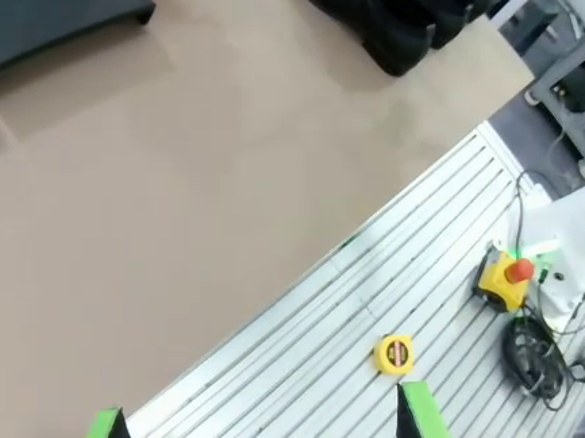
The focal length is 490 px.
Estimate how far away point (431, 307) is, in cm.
77.0
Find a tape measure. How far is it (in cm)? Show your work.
Position in the image: (393, 353)
Edges: (393, 335), (393, 375)
Apparent size = 375 - 335 = 40 px
True size ≈ 5.8 cm
Distance = focal length · true size / apparent size = 490 · 5.8 / 40 = 71.0 cm
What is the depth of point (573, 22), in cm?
288.7
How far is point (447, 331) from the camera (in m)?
0.769
